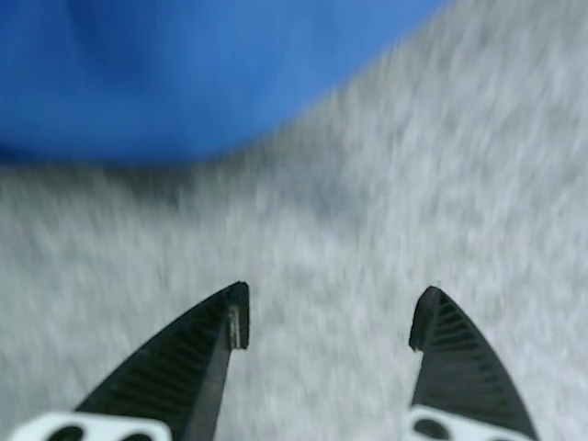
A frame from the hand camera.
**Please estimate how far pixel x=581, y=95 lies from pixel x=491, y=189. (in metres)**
0.041 m

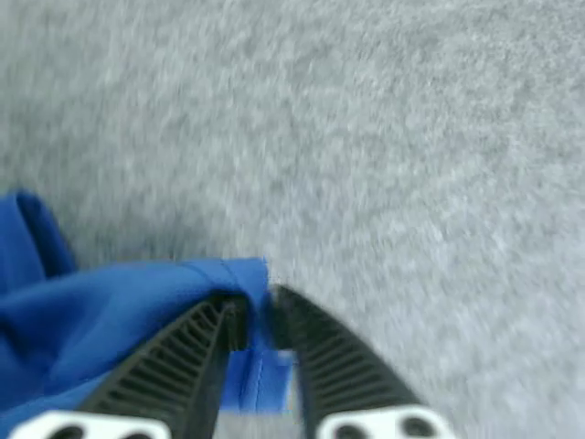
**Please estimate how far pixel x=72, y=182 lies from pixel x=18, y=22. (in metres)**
0.082 m

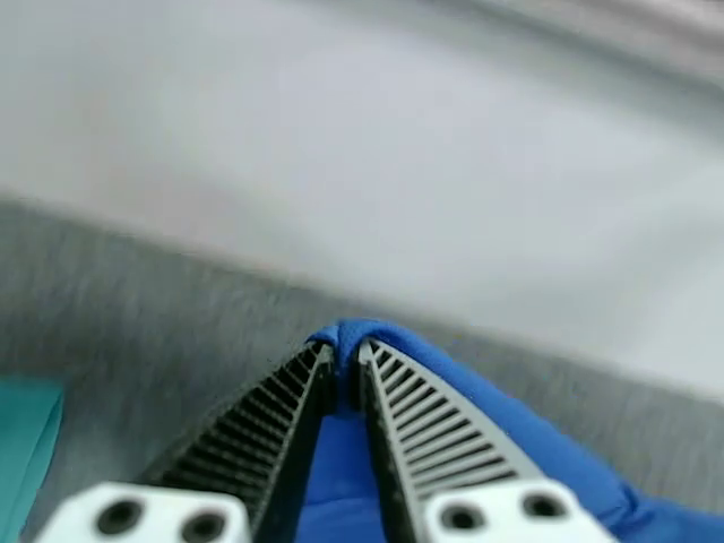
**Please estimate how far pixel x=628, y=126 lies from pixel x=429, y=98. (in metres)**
0.123 m

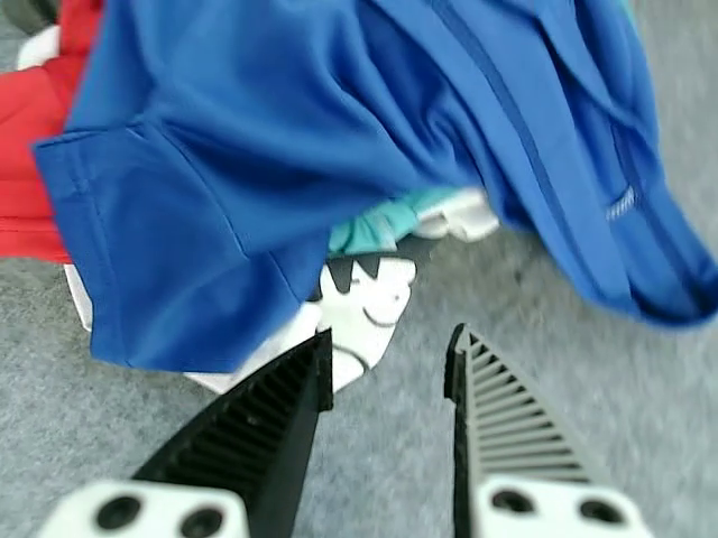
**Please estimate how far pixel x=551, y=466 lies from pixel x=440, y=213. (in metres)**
0.142 m

